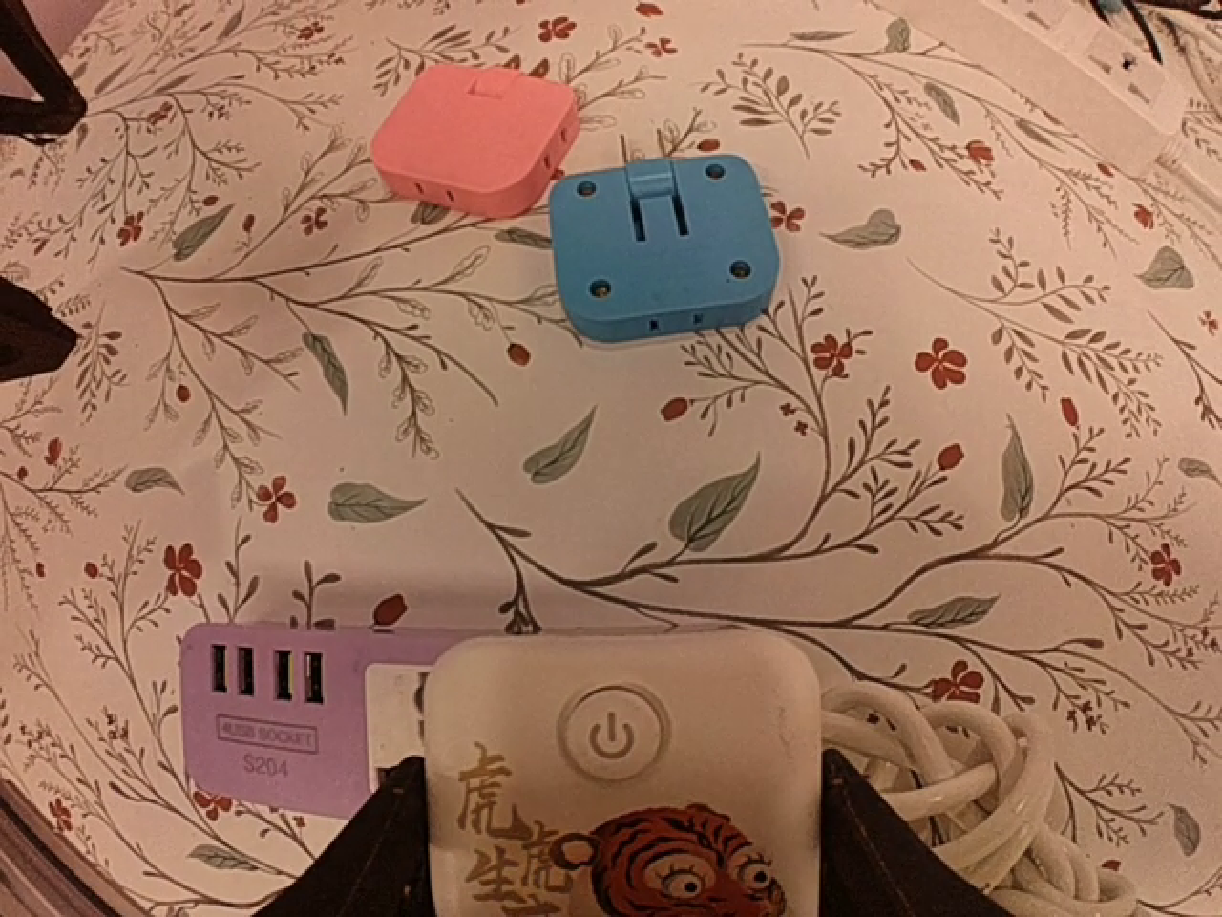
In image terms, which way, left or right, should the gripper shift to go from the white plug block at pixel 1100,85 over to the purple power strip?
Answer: Left
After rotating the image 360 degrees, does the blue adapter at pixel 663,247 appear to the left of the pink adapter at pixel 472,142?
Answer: No
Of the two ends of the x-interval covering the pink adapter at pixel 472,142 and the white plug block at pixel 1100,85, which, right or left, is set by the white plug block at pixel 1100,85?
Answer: Right
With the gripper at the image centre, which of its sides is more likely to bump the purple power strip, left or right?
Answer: Left
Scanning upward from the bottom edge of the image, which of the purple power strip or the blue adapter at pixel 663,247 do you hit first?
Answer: The purple power strip
